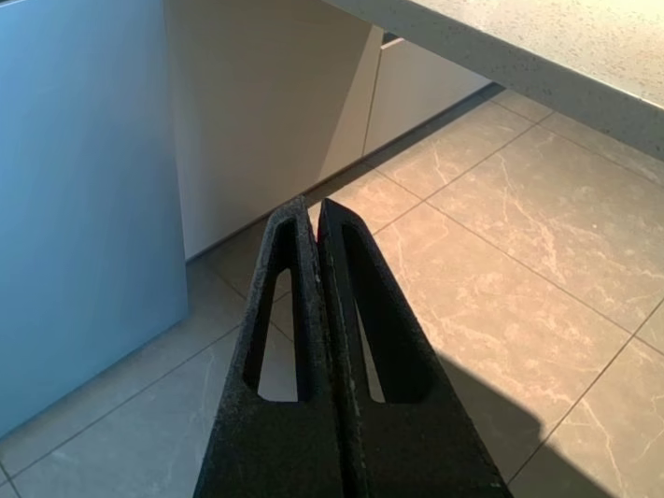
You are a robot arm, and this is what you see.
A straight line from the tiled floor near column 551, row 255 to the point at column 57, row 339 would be 116 centimetres long.
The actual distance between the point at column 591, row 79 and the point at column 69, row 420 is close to 104 centimetres.
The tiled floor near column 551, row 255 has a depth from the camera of 154 centimetres.
